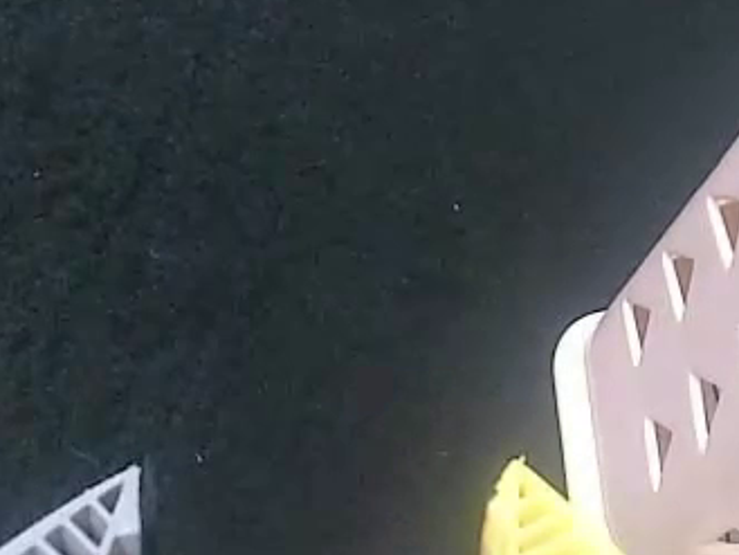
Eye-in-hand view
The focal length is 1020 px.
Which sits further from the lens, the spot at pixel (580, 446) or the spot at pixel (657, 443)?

The spot at pixel (580, 446)

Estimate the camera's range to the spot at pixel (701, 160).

Approx. 28.9 cm

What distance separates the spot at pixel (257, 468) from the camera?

Approx. 20.3 cm

